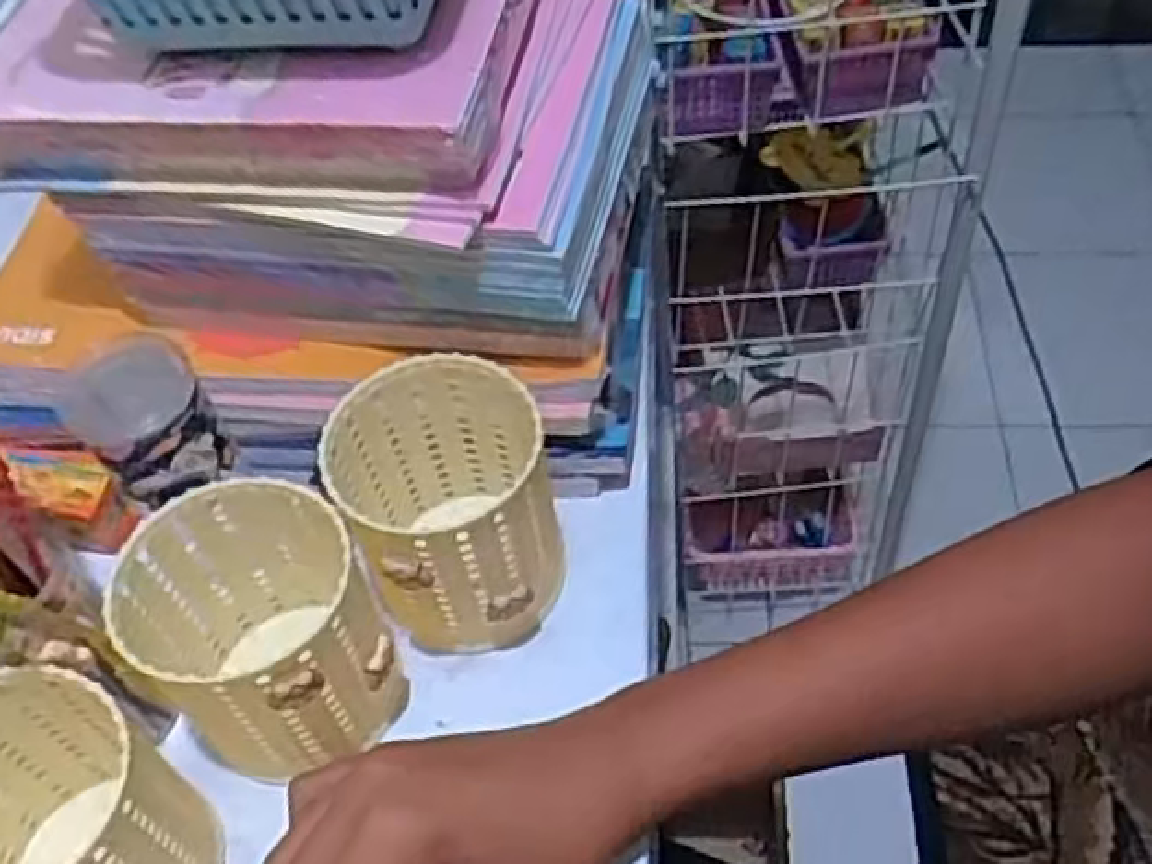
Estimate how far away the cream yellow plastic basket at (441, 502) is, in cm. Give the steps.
Edge pixels: (443, 352), (443, 654)
Actual span ≈ 12.5 cm
Span in the image = 654 − 352 = 302 px
Focal length ≈ 1160 px
Distance from the camera = focal length × actual span / span in the image = 1160 × 12.5 / 302 = 48.0 cm
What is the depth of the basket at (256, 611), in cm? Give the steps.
Edge pixels: (190, 490), (314, 768)
Actual span ≈ 11.8 cm
Span in the image = √((314 − 190)² + (768 − 490)²) = 304 px
Distance from the camera = focal length × actual span / span in the image = 1160 × 11.8 / 304 = 45.0 cm
